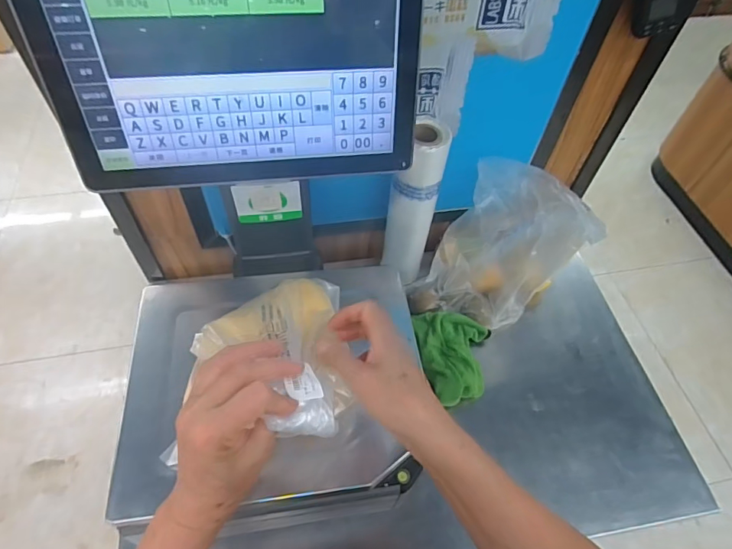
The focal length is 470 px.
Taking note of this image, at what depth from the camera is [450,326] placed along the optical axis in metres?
0.749

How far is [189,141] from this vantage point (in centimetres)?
47.6

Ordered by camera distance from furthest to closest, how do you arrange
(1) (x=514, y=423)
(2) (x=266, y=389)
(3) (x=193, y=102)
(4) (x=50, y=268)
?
1. (4) (x=50, y=268)
2. (1) (x=514, y=423)
3. (3) (x=193, y=102)
4. (2) (x=266, y=389)

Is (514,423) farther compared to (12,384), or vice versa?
(12,384)

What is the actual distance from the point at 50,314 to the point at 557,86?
5.722 feet

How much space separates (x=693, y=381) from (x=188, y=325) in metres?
1.574

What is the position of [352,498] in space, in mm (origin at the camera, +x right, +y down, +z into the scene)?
(-19, 302, 628)

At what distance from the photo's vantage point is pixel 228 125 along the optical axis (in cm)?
47.2

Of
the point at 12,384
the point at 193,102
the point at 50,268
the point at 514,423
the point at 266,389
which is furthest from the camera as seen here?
the point at 50,268

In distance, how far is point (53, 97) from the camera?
1.415ft

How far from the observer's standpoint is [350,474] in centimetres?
63.6

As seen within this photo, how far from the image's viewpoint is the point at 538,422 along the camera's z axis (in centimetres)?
68.3

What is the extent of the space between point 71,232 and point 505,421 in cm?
189.7

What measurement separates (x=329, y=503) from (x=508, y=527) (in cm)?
34.5

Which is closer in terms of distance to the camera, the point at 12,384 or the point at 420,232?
the point at 420,232

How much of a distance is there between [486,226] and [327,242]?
0.888ft

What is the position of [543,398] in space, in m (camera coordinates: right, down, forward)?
(0.271, 0.190, 0.710)

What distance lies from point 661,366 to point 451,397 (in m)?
1.262

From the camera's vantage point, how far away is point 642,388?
28.84 inches

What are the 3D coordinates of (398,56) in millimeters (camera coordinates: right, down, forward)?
(32, -214, 457)

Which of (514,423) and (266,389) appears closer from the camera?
(266,389)

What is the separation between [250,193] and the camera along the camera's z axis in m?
0.613

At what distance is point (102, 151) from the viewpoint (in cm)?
46.6
